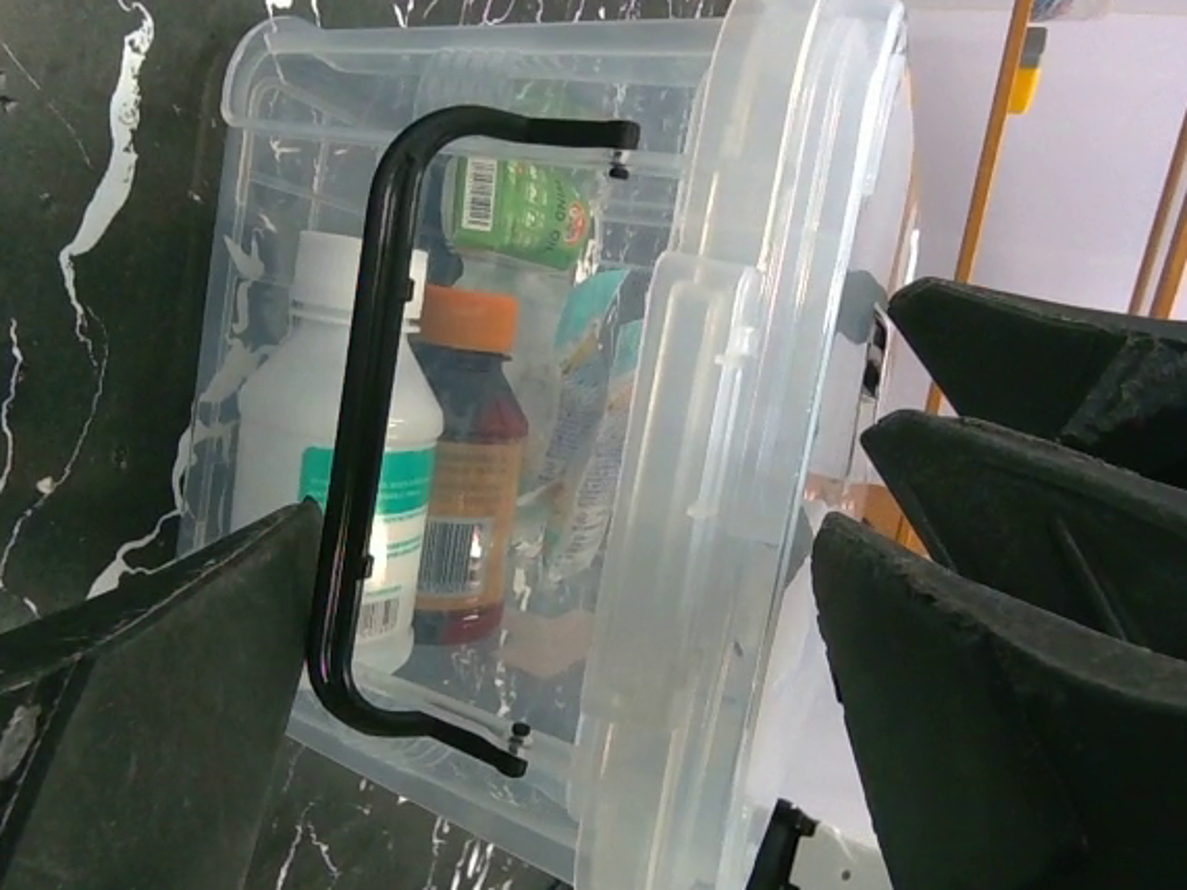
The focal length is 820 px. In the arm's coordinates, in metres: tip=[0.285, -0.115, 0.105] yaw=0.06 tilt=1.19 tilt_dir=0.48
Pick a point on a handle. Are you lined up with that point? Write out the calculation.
Handle: at (396, 188)
Spot straight below the gripper: (195, 430)
Offset right in the image ~ -0.006 m (measured in the arm's xy plane; from this camera angle, the point appears right of the landing spot)
Offset up in the image ~ 0.059 m
Image right, in the arm's axes = (cos(yaw), sin(yaw)) = (cos(0.06), sin(0.06)) = (0.998, 0.060)
Image up, in the arm's axes = (-sin(yaw), cos(yaw)) = (-0.060, 0.998)
Move = offset right * image right + offset up * image up = -0.006 * (0.998, 0.060) + 0.059 * (-0.060, 0.998) = (-0.010, 0.059) m
New position = tip + move = (0.285, -0.115) + (-0.010, 0.059) = (0.275, -0.056) m
Distance to move = sqrt((-0.010)**2 + 0.059**2) = 0.060 m
Lined up (within 0.02 m)? 0.060 >= 0.02, so no
